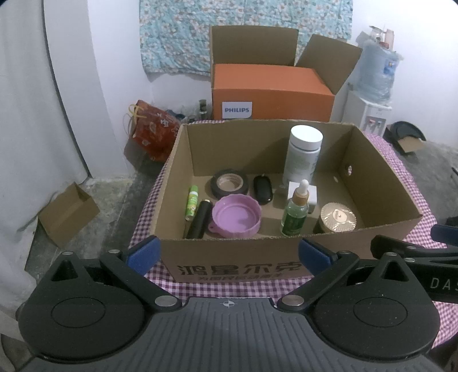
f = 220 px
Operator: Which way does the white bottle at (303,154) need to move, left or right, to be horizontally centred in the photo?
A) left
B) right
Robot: A
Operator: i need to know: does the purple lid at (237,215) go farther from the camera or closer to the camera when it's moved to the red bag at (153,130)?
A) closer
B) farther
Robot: B
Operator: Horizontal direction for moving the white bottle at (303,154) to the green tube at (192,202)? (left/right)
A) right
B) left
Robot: B
